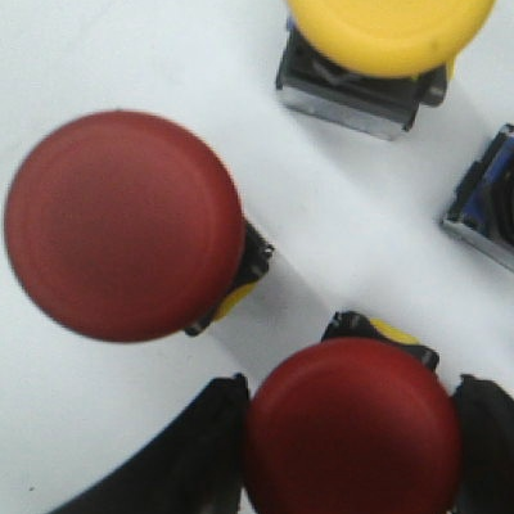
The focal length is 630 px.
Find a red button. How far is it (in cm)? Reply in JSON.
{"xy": [125, 221], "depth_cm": 10.3}
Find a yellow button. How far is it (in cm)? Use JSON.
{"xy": [377, 36], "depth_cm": 10.4}
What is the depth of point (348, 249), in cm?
18.1
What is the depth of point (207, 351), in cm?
17.9
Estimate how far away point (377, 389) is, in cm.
10.9
